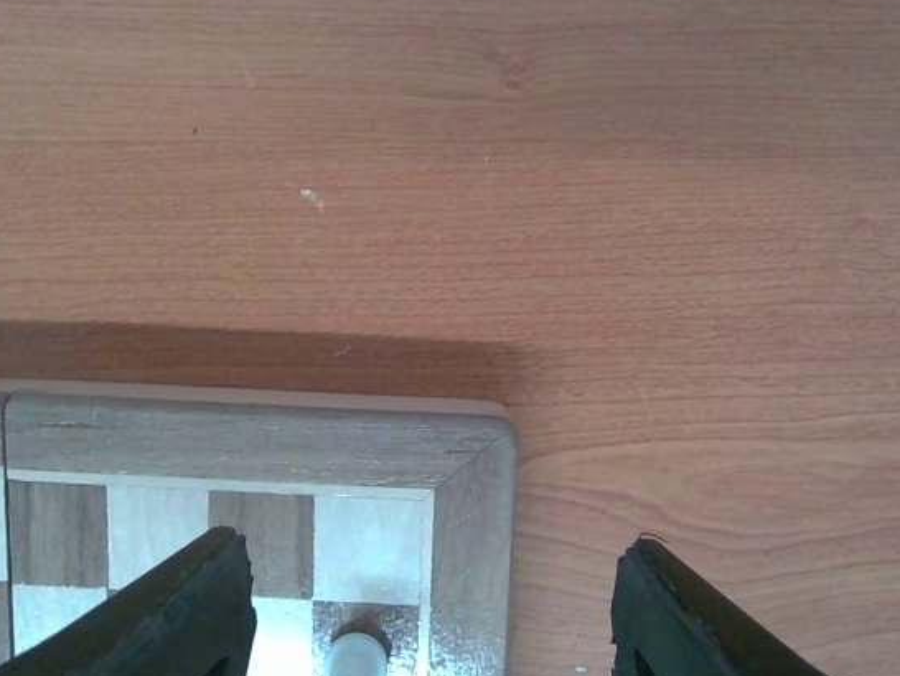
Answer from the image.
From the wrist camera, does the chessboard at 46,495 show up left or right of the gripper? Hmm, left.
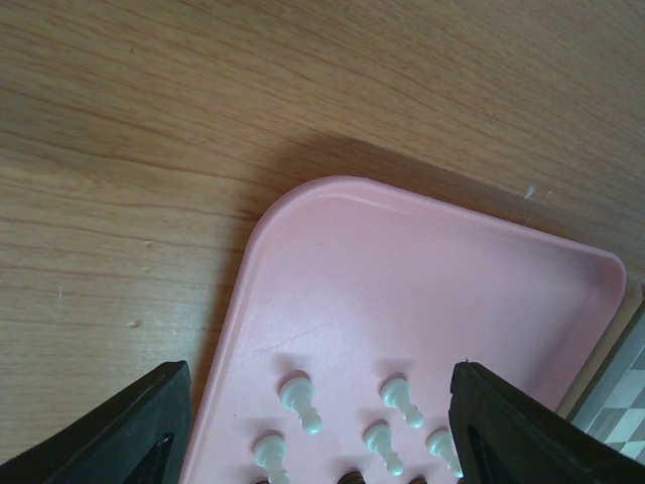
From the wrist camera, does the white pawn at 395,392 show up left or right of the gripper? Hmm, right.
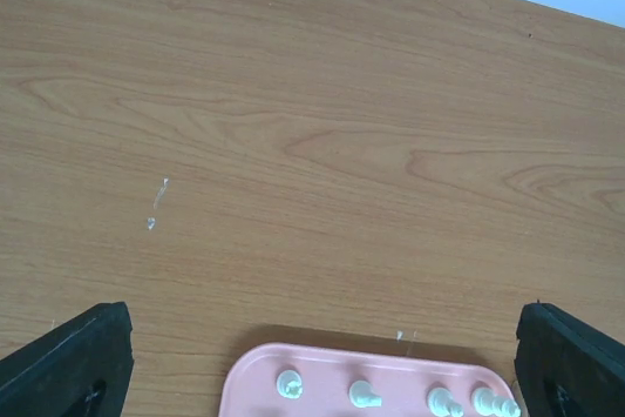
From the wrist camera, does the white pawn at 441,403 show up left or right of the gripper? Hmm, right.
